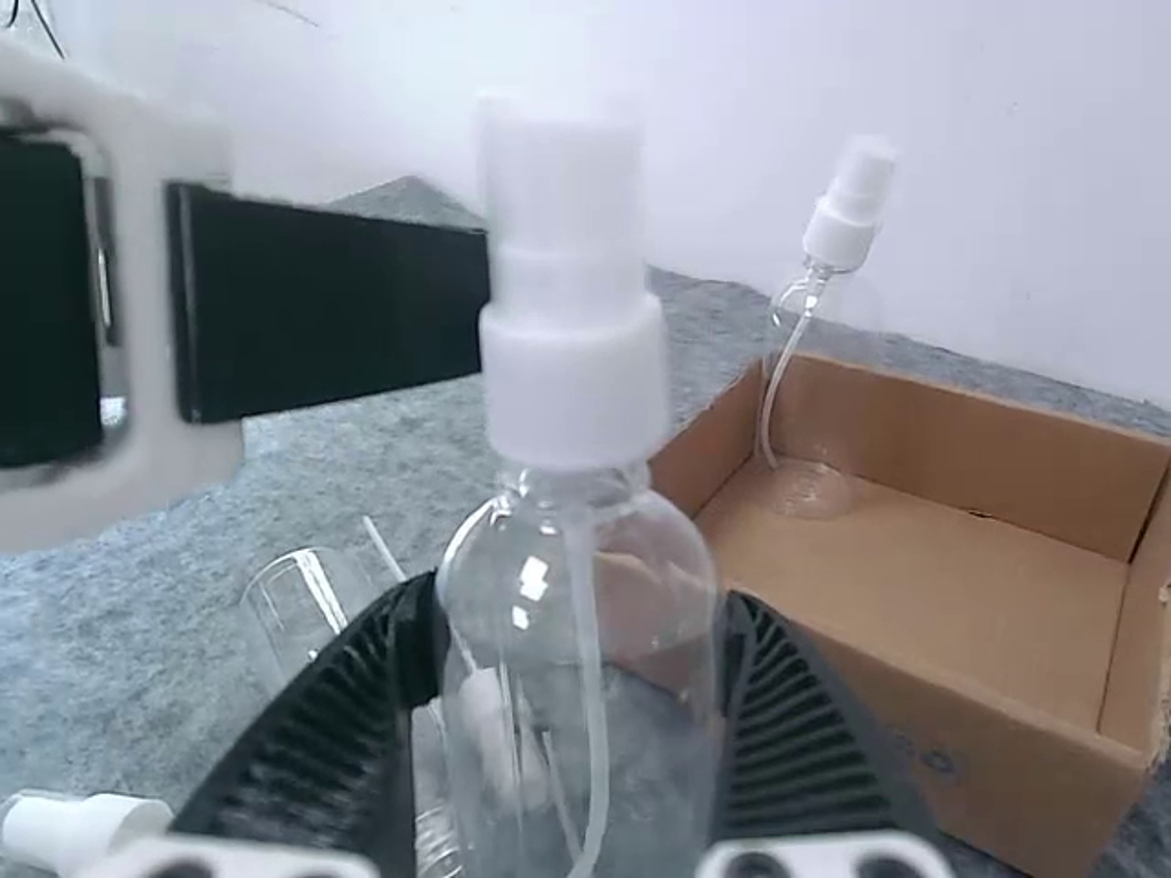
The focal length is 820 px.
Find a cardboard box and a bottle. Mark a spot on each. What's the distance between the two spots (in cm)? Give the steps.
Cardboard box: pixel (985, 593), depth ≈ 31.8 cm
Bottle: pixel (824, 311), depth ≈ 32.5 cm
Gap in the image plane ≈ 12.5 cm
Depth gap = 32.5 - 31.8 = 0.7 cm
Straight-line distance = √(gap in the image plane² + depth gap²) = √(12.5² + 0.7²) = 12.5 cm
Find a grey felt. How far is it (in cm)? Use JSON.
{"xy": [128, 686], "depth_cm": 28.4}
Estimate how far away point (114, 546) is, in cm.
34.6
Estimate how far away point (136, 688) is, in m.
0.283
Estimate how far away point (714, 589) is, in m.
0.119
